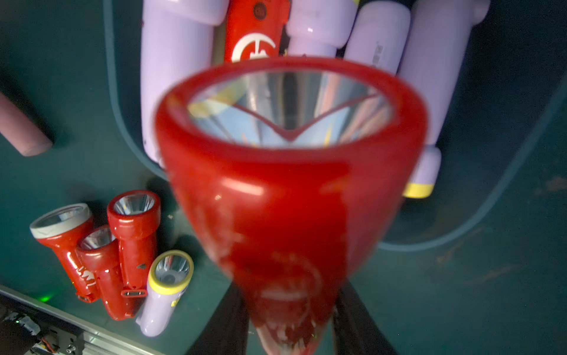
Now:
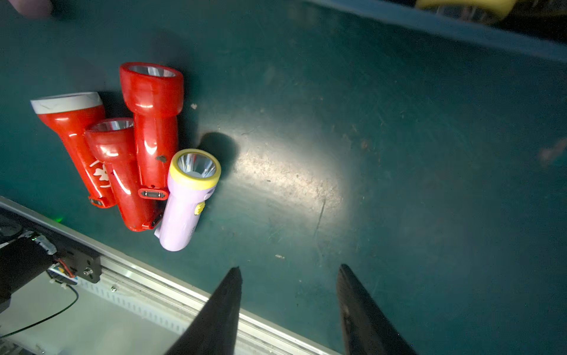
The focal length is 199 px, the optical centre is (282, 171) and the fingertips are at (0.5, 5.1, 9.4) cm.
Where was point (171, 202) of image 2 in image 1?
[149, 299]
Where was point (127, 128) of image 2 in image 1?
[112, 241]
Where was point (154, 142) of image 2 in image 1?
[135, 256]
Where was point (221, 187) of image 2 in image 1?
[196, 277]
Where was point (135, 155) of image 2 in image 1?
[118, 264]
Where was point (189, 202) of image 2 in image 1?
[164, 300]
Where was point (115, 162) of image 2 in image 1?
[101, 269]
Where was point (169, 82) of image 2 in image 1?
[146, 215]
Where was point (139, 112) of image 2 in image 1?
[121, 238]
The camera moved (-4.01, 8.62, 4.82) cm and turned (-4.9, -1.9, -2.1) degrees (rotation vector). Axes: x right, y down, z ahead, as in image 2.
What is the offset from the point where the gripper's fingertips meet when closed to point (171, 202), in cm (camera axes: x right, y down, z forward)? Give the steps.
Match in image 1: (149, 299)
Lens distortion: small, but non-square pixels can throw off triangulation
Depth ≈ 20.2 cm
Right of the camera ≈ -11.3 cm
Down from the camera ≈ 2.9 cm
Offset = (right, down, depth) - fingertips = (-11.3, 2.9, 20.2) - (0.5, 5.1, 9.4) = (-11.8, -2.2, 10.8) cm
Would closing now pinch that exact spot? no
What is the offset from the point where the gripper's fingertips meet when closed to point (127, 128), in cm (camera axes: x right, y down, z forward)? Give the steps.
Match in image 1: (112, 241)
Lens distortion: small, but non-square pixels can throw off triangulation
Depth ≈ 18.9 cm
Right of the camera ≈ -14.8 cm
Down from the camera ≈ -3.8 cm
Offset = (right, down, depth) - fingertips = (-14.8, -3.8, 18.9) - (0.5, 5.1, 9.4) = (-15.3, -8.9, 9.5) cm
Would closing now pinch that exact spot? no
